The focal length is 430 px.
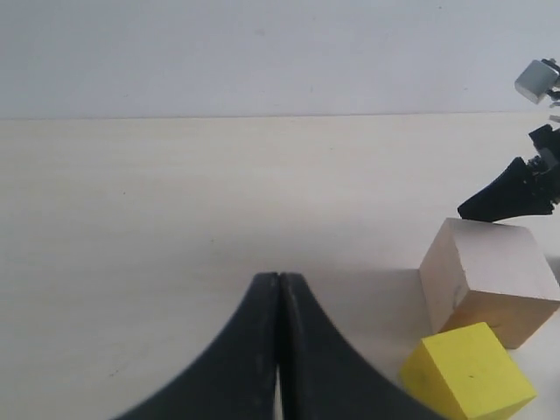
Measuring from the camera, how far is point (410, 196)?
0.537m

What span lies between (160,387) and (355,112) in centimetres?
47.0

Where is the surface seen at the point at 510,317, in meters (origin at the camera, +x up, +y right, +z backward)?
(-0.104, 0.191, -0.357)

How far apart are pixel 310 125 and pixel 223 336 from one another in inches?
22.02

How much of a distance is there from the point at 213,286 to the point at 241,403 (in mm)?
356

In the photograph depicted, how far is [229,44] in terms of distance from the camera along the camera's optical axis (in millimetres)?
547

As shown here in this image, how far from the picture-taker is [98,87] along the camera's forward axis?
55.3cm

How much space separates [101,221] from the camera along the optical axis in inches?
17.69

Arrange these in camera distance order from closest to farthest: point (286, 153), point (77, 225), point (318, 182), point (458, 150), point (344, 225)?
point (77, 225), point (344, 225), point (318, 182), point (286, 153), point (458, 150)

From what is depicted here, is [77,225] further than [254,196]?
No

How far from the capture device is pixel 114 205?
0.468 m

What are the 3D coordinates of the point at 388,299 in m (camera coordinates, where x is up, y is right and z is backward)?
(-0.106, 0.107, -0.420)

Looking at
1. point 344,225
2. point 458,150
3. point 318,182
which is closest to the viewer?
point 344,225

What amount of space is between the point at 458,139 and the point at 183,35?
0.417m

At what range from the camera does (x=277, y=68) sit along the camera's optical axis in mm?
583

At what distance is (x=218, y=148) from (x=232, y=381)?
50.6 cm

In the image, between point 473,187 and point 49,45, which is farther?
point 473,187

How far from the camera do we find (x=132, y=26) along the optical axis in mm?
510

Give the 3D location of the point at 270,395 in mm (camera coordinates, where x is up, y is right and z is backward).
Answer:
(-31, -1, -66)

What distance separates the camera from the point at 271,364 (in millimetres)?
77

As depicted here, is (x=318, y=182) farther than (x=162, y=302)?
Yes

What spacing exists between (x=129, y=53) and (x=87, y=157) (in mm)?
136

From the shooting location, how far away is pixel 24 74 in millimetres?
524
